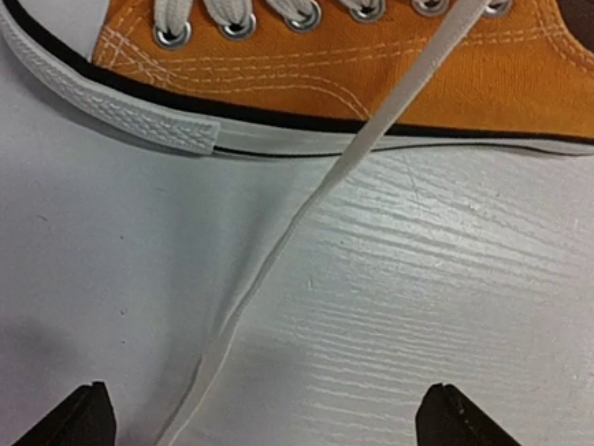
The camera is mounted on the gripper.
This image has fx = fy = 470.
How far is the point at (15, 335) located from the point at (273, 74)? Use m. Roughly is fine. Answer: 0.12 metres
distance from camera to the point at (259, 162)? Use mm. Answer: 150 millimetres
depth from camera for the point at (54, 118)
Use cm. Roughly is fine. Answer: 14 centimetres
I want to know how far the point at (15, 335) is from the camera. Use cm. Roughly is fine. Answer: 14 centimetres
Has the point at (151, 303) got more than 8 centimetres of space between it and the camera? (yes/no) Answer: yes
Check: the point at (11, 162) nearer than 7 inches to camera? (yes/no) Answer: yes
